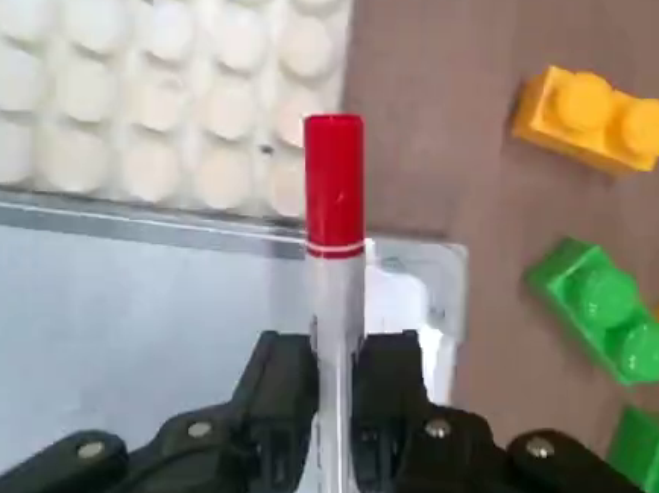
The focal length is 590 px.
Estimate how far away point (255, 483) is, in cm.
10.9
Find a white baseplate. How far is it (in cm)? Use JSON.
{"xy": [70, 67], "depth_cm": 25.1}
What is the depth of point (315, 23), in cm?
25.8
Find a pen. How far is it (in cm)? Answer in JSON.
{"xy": [334, 188], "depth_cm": 13.4}
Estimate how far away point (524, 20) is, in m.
0.306
